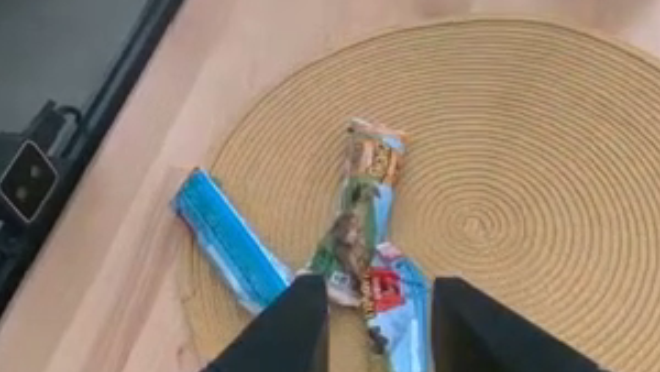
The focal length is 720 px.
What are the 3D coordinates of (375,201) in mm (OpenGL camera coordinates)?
(27, -10, -440)

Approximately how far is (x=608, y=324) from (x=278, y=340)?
36.2 cm

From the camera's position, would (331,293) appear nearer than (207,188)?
Yes

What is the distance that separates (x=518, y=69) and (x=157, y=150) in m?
0.265

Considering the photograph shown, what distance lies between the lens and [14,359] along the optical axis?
1.389ft

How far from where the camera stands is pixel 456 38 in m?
0.539

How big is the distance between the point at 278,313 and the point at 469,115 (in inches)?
16.65

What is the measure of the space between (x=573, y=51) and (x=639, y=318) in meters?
0.206

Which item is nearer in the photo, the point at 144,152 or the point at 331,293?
the point at 331,293

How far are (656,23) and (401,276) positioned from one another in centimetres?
28.9

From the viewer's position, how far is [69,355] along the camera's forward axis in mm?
421

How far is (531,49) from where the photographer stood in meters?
0.524

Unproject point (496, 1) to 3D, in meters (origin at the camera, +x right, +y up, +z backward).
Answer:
(0.129, 0.144, -0.562)

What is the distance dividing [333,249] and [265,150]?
4.21 inches

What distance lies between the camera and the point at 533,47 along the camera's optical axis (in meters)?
0.525

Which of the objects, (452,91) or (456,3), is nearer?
(452,91)

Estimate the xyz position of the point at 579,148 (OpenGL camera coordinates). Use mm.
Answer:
(164, 24, -472)

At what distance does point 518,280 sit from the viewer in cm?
42.2

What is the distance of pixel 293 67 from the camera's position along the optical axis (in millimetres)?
544

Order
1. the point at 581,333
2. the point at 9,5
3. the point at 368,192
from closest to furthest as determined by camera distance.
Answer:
the point at 581,333 → the point at 368,192 → the point at 9,5

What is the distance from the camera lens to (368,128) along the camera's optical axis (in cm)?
48.0

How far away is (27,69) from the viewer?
68.46 inches

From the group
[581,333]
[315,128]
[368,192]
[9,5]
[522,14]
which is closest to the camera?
[581,333]
